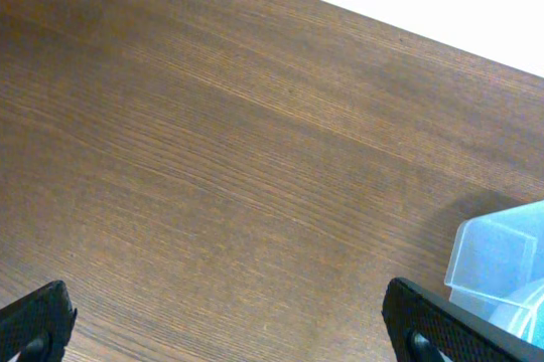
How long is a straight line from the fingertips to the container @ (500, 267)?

33.3 centimetres

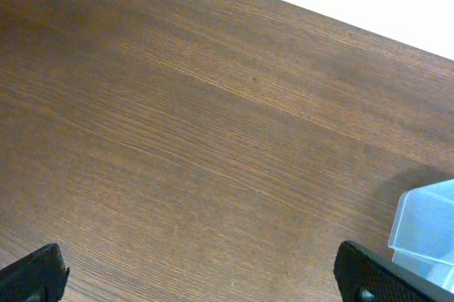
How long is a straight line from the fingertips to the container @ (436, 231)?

33.3 centimetres

